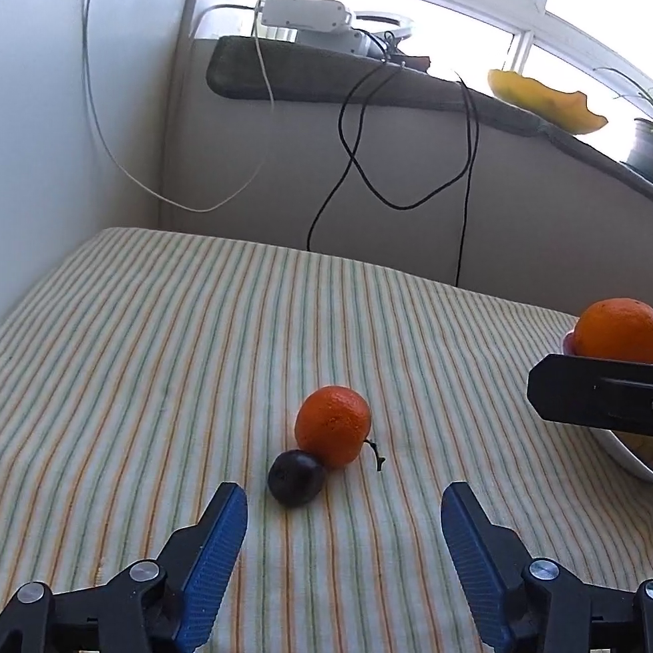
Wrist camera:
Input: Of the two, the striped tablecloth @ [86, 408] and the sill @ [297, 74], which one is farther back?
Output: sill
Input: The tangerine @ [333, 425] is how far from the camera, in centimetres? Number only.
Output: 17.1
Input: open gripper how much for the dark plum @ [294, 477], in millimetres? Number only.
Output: 24
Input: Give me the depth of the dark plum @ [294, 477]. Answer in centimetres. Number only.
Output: 16.1
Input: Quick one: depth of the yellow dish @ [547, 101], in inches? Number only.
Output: 15.5
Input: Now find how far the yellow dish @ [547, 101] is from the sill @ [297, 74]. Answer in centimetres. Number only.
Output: 31.9
